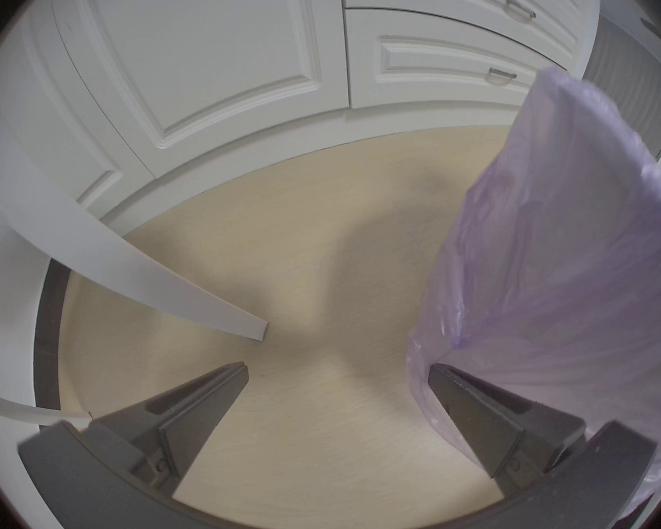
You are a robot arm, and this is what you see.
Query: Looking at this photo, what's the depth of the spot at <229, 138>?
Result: 30.7 centimeters
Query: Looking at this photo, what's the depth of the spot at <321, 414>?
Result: 19.1 centimeters
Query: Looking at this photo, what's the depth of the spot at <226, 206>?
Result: 36.0 centimeters
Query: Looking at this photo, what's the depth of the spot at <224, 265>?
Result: 29.6 centimeters
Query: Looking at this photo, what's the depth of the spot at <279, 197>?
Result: 34.8 centimeters
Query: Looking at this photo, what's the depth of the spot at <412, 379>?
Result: 19.7 centimeters
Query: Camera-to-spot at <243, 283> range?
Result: 27.7 centimeters
